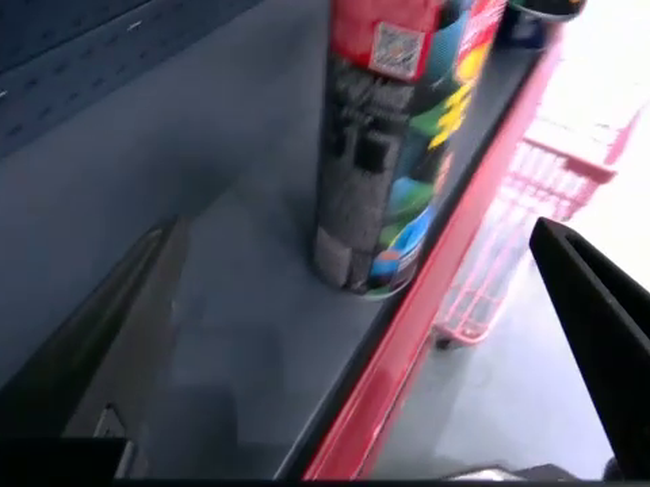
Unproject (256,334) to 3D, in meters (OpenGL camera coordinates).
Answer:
(-0.040, -0.053, -0.254)

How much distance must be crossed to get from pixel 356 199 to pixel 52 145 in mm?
257

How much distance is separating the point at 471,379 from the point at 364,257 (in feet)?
3.84

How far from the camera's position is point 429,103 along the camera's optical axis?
0.582 feet

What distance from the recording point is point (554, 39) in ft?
1.50

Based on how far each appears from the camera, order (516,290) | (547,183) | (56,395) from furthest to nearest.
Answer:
(516,290) > (547,183) > (56,395)

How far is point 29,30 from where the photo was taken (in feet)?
0.99

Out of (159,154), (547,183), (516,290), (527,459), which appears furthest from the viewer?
(516,290)

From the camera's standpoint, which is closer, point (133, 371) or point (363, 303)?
point (133, 371)

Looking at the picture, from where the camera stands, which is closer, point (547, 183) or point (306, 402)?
point (306, 402)

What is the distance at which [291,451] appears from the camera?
0.22 meters

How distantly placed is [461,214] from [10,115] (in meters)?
0.33

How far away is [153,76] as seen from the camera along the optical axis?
0.40 meters

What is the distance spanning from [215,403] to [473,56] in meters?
0.20

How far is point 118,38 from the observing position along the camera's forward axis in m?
0.36

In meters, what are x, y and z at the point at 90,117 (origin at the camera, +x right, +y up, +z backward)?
(-0.189, 0.101, -0.353)

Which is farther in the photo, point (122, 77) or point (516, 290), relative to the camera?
point (516, 290)

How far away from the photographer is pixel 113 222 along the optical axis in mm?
293

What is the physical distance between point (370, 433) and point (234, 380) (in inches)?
3.15

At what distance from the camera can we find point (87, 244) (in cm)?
28.2

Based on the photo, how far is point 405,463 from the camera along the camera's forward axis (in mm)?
1110

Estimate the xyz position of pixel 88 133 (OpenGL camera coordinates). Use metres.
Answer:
(-0.184, 0.086, -0.343)

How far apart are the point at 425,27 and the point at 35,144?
1.009 feet
